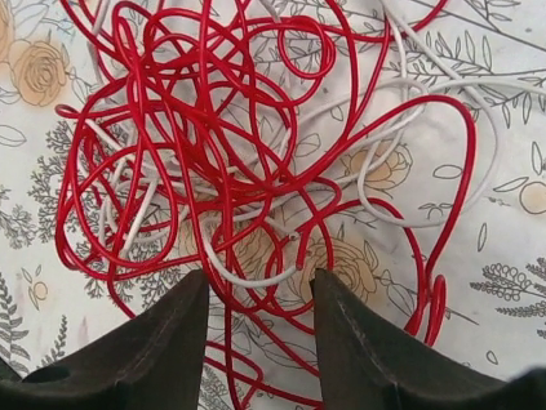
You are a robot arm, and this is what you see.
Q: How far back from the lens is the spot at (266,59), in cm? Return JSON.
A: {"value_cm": 17.4}
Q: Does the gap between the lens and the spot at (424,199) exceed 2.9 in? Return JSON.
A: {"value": true}
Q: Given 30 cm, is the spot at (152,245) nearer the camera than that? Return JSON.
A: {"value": true}
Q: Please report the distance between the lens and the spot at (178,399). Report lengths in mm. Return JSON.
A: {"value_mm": 99}
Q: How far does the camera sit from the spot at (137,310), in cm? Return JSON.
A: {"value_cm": 19.2}
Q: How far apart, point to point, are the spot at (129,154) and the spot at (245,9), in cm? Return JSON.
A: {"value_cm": 6.4}
